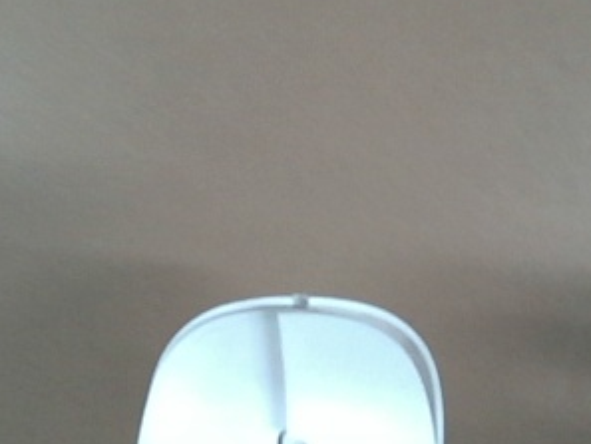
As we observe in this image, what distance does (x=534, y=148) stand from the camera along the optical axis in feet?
0.813

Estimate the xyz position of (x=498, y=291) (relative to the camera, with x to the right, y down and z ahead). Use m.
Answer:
(0.067, 0.023, 0.250)

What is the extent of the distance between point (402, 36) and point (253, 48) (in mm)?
48

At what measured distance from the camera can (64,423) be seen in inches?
10.04

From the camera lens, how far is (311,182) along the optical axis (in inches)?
9.85

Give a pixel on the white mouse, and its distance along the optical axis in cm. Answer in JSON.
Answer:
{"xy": [289, 435], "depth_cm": 13.4}

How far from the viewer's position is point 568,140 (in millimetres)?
247

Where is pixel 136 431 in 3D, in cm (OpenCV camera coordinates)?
(-5.2, 6.9, 25.4)

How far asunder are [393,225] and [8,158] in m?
0.125

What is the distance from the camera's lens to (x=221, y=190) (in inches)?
9.88

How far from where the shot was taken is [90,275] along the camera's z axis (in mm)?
253

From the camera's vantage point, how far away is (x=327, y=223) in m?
0.250

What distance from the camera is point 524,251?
0.249 meters

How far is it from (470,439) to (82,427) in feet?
0.419

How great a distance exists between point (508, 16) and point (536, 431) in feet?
0.447
